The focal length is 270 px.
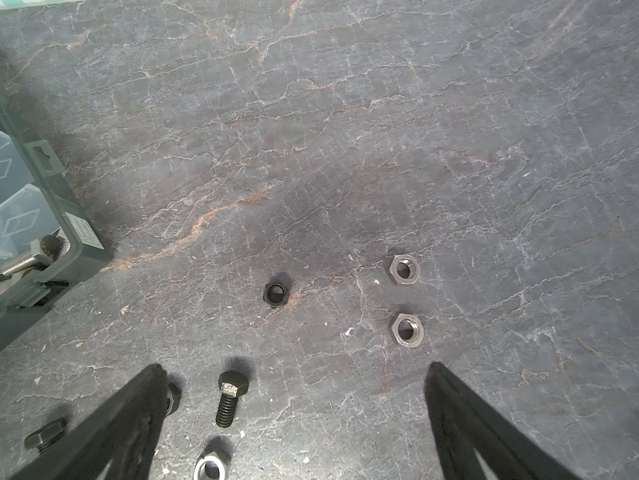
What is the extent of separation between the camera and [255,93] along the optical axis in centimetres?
28.7

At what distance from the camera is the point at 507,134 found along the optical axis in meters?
0.282

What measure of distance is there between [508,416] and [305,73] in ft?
1.144

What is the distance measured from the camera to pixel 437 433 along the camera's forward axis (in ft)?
0.315

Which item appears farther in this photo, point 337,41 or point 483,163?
point 337,41

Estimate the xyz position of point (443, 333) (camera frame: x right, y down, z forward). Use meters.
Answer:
(0.102, 0.072, 0.237)

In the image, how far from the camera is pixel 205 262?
244 millimetres

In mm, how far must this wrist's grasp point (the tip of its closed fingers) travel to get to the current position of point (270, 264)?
156

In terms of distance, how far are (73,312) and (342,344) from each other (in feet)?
0.807

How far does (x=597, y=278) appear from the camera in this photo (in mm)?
251

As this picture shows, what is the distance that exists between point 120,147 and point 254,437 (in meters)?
0.295

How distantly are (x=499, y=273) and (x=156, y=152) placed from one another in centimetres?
34.8

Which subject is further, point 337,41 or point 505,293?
point 337,41

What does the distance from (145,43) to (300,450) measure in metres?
0.434

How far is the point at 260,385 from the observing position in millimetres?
222

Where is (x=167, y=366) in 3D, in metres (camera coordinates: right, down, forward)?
(-0.131, 0.101, 0.222)

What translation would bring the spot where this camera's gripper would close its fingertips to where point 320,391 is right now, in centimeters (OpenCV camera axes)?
(1.0, 6.7, 12.8)

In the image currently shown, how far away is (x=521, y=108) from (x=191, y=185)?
1.132 feet

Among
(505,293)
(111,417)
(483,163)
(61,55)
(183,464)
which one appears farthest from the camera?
(61,55)

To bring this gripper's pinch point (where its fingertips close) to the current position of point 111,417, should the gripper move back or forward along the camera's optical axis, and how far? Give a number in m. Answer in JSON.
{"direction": "back", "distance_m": 0.029}

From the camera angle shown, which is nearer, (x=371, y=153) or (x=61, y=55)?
(x=371, y=153)

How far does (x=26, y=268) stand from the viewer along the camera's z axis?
0.219m

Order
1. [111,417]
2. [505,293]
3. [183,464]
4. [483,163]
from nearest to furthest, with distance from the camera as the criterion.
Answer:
[111,417] → [183,464] → [505,293] → [483,163]

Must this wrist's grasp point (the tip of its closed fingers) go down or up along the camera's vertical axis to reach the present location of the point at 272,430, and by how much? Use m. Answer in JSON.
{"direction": "down", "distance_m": 0.094}

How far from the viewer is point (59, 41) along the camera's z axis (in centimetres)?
30.0

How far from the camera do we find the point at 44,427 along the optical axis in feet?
0.658

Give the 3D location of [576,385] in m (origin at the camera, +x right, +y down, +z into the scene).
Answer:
(0.198, 0.105, 0.232)
